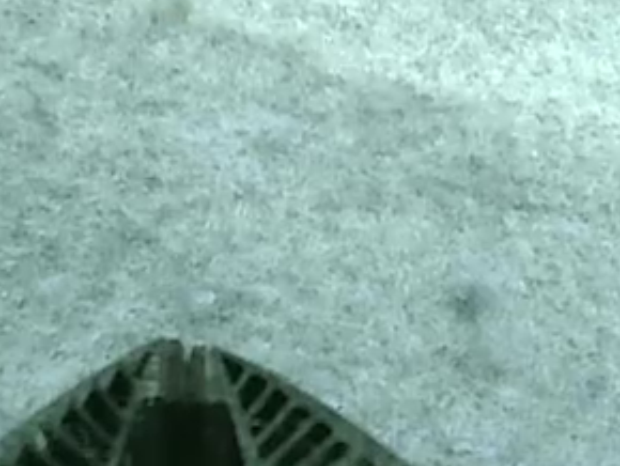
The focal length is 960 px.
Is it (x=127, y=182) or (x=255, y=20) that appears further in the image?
(x=255, y=20)

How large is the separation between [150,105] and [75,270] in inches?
1.52

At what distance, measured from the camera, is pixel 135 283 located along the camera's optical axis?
0.18m

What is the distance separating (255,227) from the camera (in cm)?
19.2

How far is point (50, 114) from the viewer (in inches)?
7.33

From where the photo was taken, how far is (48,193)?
0.18 m

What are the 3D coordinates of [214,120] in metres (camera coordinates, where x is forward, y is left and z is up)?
(0.198, 0.020, 0.023)

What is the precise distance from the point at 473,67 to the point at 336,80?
3.5 cm

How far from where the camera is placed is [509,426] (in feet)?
0.63

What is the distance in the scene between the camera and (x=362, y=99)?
0.21m

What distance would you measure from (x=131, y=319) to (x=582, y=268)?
99 mm

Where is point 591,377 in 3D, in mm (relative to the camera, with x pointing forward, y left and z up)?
(203, -58, -29)

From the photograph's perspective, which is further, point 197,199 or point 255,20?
point 255,20

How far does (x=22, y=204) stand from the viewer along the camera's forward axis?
0.18m

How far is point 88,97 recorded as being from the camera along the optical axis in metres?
0.19

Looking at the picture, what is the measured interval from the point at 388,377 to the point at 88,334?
0.190ft

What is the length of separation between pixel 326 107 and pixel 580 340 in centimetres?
7.2

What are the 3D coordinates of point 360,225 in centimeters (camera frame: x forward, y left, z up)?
(19.9, -1.0, 0.2)

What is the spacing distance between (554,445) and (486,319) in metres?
0.03

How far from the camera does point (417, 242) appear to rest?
0.20 meters
